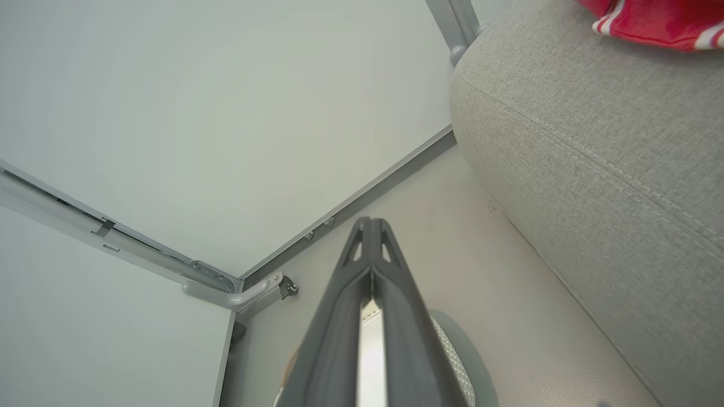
Out of the surface at (416, 207) and the surface at (274, 37), which one is the farther away?
The surface at (416, 207).
Can you tell if the surface at (233, 103) is more than 0.4 metres away from the camera?
Yes.
What is the distance between the camera and the surface at (445, 241) in metres?
0.615 metres.
